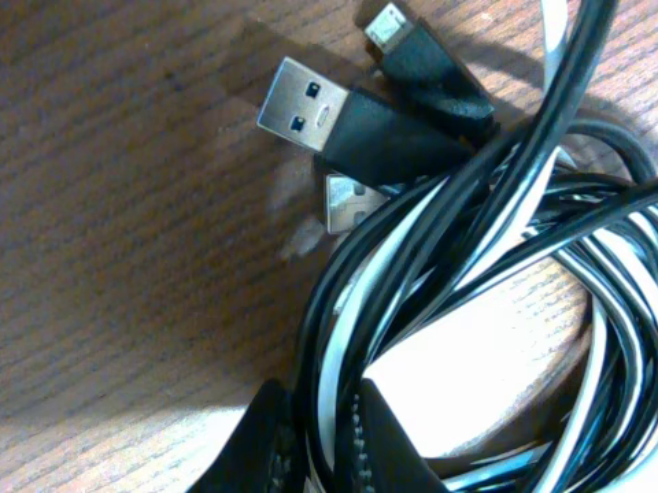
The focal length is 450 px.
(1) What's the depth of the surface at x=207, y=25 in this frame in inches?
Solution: 3.0
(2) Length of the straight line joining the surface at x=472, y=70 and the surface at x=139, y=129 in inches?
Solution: 2.5
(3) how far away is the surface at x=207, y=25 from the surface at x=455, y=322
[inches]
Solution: 3.2
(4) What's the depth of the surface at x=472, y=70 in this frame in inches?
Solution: 3.5
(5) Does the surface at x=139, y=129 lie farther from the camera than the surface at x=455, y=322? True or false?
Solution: false
